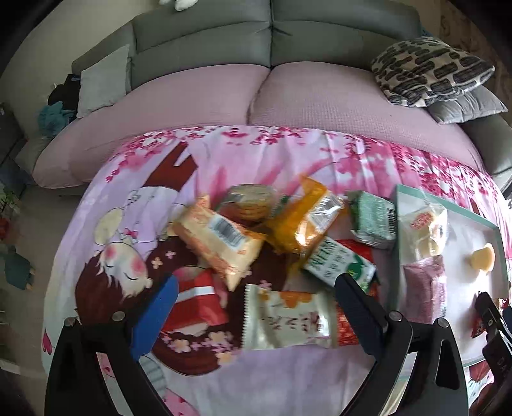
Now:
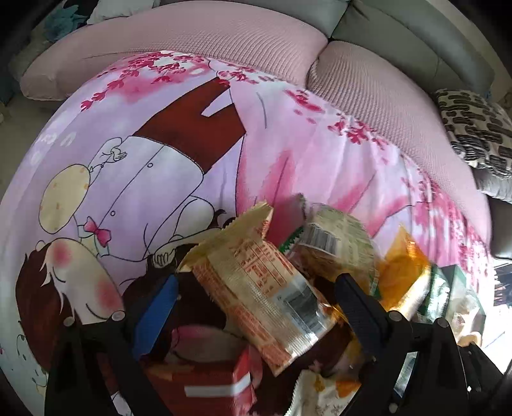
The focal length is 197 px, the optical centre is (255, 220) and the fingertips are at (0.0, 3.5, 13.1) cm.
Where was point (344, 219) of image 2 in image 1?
[254, 187]
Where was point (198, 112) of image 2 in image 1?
[171, 165]
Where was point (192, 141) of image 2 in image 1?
[170, 180]
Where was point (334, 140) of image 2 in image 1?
[255, 148]
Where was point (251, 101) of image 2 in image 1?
[200, 149]
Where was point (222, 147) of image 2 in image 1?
[185, 178]
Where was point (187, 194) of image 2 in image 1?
[171, 203]
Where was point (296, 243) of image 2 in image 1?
[222, 204]
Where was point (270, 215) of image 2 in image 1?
[207, 197]
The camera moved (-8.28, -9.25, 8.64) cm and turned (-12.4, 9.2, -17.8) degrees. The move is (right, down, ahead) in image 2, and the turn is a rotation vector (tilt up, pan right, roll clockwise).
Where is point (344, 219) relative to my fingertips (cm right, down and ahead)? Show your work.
Match in image 1: (254, 187)
Lens distortion: small
With the camera's turn undone = (254, 187) rotated by (12.4, -9.2, 17.8) degrees = (239, 137)
Disparity in x = 239 - 344 = -105 px
Pixels from centre = 239 - 255 = -16 px
Depth = (focal length * move right - pixels from centre * move ahead) / disparity = (197 * (-8.28) - (-16) * 8.64) / (-105) = (-1631.16 - (-138.24)) / (-105) = -1492.92 / (-105) = 14.2 cm
Right of the camera: about 7.0 cm
Down from the camera: about 0.0 cm
Offset = (right, down, depth) - fingertips = (7.0, 0.0, 14.2) - (0.0, 3.5, 13.1) = (7.0, -3.5, 1.1) cm
Between the fingers? no
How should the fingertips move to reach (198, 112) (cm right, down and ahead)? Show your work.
Match in image 1: (171, 165)
Lens distortion: too large to triangulate
Depth: about 15.1 cm
Right of the camera: about -5.1 cm
Down from the camera: about -9.6 cm
Offset = (right, down, depth) - fingertips = (-5.1, -9.6, 15.1) - (0.0, 3.5, 13.1) = (-5.1, -13.1, 2.0) cm
Between the fingers? no
